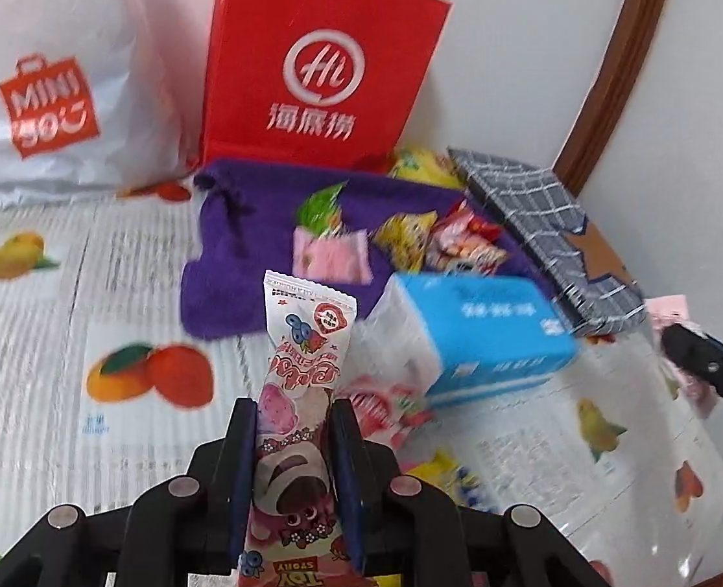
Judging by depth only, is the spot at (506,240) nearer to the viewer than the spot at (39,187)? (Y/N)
N.
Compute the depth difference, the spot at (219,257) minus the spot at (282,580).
Approx. 192 millimeters.
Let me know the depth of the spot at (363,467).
Approx. 85 millimeters.
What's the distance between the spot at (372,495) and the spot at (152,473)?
Approx. 162 millimeters.
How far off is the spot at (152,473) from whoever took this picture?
Approx. 177 millimeters.
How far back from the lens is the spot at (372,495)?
Approx. 76 millimeters.
